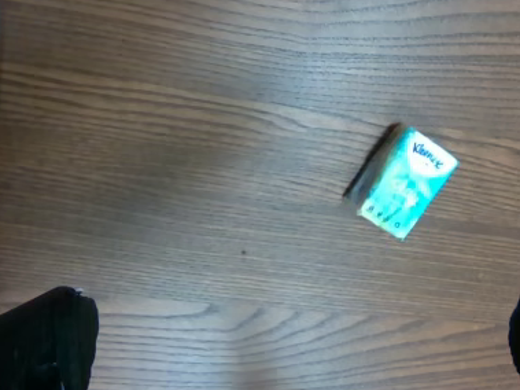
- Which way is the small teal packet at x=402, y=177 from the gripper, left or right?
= right
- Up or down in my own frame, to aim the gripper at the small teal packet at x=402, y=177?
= down
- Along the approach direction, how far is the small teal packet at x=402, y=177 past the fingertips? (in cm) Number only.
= 21.2
